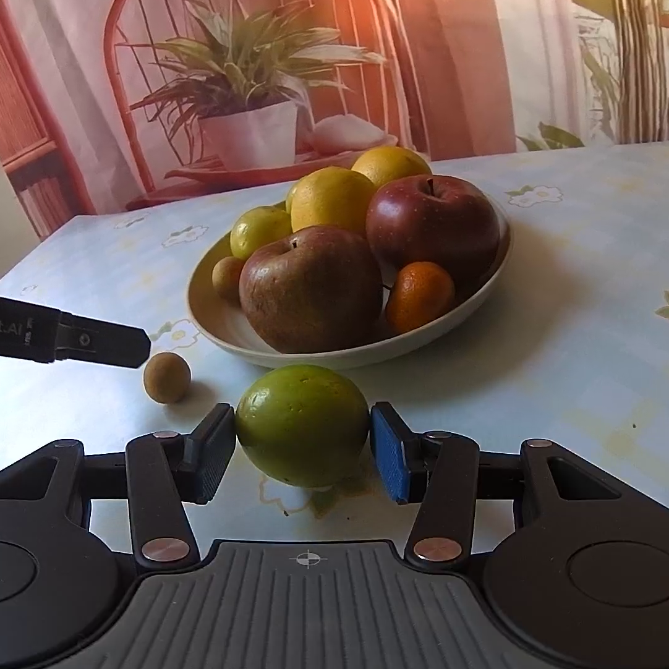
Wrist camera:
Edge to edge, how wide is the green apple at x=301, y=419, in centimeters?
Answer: approx. 3.9 centimeters
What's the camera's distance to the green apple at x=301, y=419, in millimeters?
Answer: approx. 124 millimeters
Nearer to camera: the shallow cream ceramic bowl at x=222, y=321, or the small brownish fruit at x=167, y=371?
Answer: the small brownish fruit
